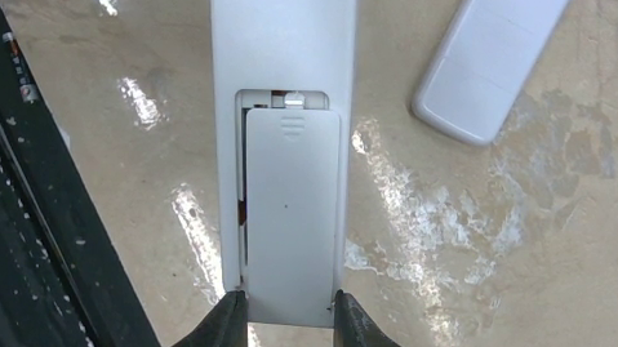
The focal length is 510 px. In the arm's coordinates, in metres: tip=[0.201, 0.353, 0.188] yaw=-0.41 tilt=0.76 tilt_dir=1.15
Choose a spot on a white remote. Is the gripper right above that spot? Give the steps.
White remote: at (506, 19)
Going straight down, the gripper lands at: (291, 302)
Error right in the picture ≈ 0.123 m
Error up in the picture ≈ 0.126 m
Picture right, in the arm's axes = (cos(yaw), sin(yaw)) = (cos(-0.41), sin(-0.41)) = (0.917, -0.399)
Picture up, in the arm's axes = (-sin(yaw), cos(yaw)) = (0.399, 0.917)
Move = error right × picture right + error up × picture up = 0.123 × (0.917, -0.399) + 0.126 × (0.399, 0.917) = (0.163, 0.066) m
Target = tip + move = (0.201, 0.353) + (0.163, 0.066) = (0.364, 0.419) m
Distance to move = √(0.163² + 0.066²) = 0.176 m
Lined up (within 0.02 m)? 0.176 ≥ 0.02, so no
